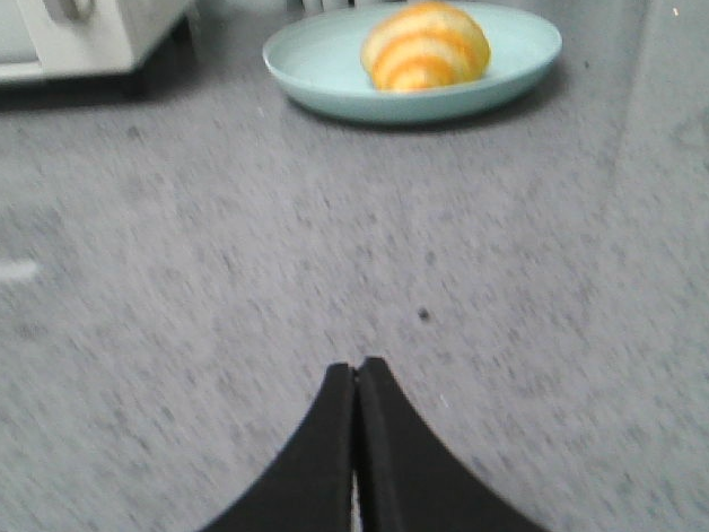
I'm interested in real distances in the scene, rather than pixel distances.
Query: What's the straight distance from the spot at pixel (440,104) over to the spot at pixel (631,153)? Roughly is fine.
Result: 10 centimeters.
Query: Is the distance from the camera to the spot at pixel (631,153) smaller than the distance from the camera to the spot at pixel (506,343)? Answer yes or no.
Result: No.
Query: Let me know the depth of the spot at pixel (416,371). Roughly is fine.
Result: 18 centimeters.
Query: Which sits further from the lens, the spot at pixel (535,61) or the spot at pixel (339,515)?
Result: The spot at pixel (535,61).
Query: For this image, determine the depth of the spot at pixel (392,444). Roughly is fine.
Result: 8 centimeters.
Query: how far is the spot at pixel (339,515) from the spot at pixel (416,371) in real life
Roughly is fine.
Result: 12 centimeters.
